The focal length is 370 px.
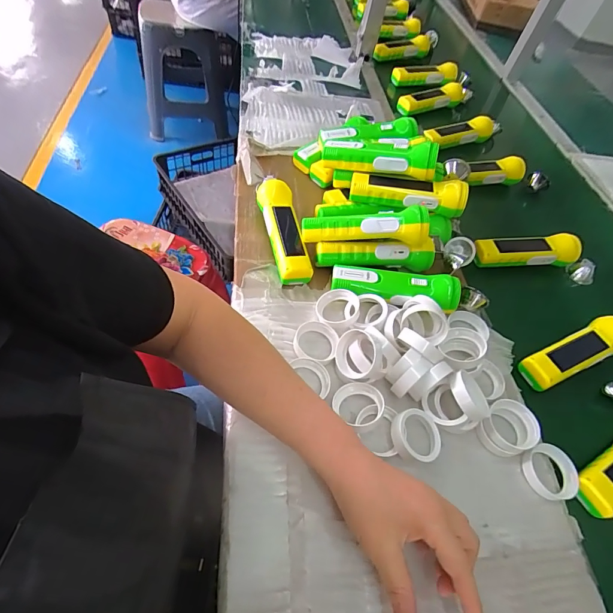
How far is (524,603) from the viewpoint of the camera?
31.2cm

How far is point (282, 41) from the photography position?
77.7 cm

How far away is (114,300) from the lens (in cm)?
23.5

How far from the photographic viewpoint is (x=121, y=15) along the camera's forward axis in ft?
4.740

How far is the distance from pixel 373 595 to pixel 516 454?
0.197 m

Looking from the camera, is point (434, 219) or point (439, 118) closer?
point (434, 219)

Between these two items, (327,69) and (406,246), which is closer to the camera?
(406,246)

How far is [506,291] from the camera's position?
0.584 meters

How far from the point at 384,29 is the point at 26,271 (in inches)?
37.80

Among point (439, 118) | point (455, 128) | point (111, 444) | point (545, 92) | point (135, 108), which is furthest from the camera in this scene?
point (135, 108)

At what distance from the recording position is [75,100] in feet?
4.923

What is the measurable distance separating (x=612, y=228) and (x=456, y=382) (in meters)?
0.469

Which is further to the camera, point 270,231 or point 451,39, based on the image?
point 451,39

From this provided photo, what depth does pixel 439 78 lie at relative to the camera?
0.765 metres

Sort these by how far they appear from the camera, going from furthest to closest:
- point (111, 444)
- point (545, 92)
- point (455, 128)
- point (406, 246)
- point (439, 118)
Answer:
point (545, 92) → point (439, 118) → point (455, 128) → point (406, 246) → point (111, 444)

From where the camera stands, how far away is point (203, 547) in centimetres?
37.1

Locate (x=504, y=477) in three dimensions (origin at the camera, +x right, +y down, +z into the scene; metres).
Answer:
(0.199, 0.171, 0.373)

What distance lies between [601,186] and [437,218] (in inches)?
14.41

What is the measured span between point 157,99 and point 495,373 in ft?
4.822

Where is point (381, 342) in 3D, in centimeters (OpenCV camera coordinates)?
(7.9, 3.8, 39.5)

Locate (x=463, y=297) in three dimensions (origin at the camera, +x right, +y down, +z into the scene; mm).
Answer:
(198, -11, 471)

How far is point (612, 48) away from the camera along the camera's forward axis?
1616mm

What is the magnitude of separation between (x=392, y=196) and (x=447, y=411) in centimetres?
28.5
